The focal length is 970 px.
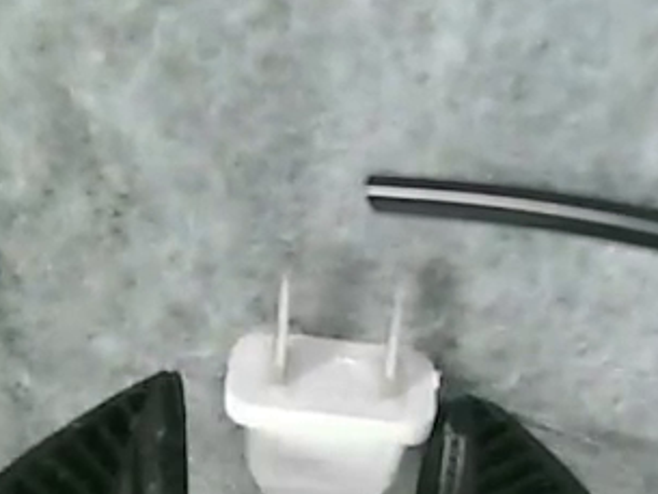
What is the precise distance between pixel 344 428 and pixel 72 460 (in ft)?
0.099

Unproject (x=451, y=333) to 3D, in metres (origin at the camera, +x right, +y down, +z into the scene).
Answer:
(0.014, 0.010, 0.112)

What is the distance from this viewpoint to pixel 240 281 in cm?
11.6

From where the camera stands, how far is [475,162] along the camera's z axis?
102mm

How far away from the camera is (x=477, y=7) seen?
9.5cm

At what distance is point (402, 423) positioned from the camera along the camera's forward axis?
10.9 cm

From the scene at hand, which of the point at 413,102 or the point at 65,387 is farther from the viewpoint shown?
the point at 65,387

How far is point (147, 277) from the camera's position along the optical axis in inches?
4.68

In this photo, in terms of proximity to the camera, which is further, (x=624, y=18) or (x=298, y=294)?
(x=298, y=294)

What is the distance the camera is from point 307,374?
0.112 m

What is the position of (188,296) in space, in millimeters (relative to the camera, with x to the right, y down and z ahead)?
(-17, 6, 119)

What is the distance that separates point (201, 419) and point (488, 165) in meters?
0.053

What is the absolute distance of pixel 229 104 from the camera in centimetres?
10.6

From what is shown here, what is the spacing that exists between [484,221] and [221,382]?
41mm

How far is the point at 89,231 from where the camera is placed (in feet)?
0.387

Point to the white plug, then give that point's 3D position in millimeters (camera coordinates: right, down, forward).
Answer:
(331, 391), at (0, 16, 110)

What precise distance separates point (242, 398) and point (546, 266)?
3.6 cm

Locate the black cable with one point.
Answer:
(633, 229)
